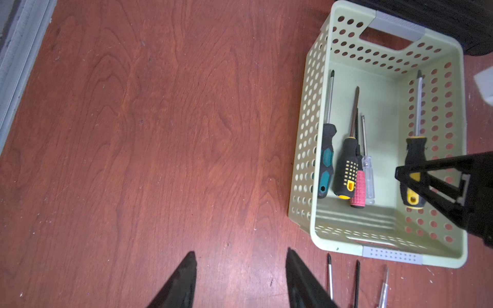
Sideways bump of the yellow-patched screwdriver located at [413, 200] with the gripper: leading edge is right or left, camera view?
right
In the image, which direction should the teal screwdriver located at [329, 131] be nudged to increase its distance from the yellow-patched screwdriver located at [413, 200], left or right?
left
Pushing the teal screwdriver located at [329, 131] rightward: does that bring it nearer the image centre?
no
